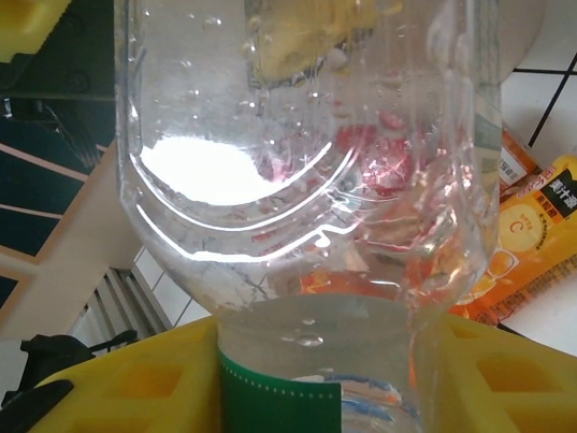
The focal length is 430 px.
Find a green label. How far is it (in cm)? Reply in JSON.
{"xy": [261, 403], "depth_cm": 6.6}
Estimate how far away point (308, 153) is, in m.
0.07
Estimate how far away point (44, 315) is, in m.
0.69
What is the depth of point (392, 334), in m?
0.07
